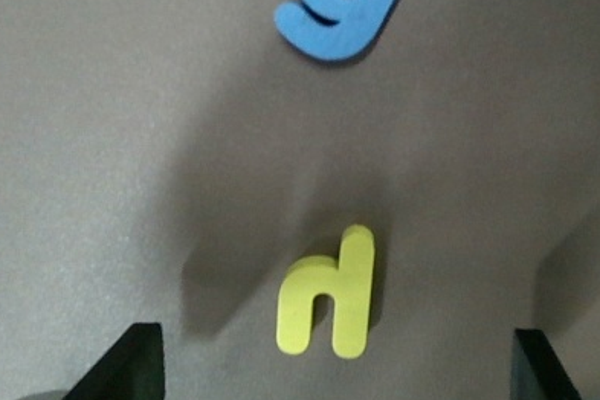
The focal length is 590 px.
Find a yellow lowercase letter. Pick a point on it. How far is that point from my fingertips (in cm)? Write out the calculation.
Where the fingertips would meet: at (338, 357), depth ≈ 16.4 cm
Yellow lowercase letter: at (329, 292), depth ≈ 14.8 cm
Ahead = object depth - fingertip depth = 14.8 - 16.4 = -1.6 cm
Right of the fingertips ≈ -0.1 cm
Down from the fingertips ≈ -2.3 cm
Total distance = sqrt(ahead^2 + right^2 + down^2) = sqrt((-1.6)^2 + (-0.1)^2 + (-2.3)^2) = 2.8 cm
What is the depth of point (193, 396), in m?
0.159
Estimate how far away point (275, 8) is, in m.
0.142
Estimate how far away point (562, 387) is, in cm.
12.1
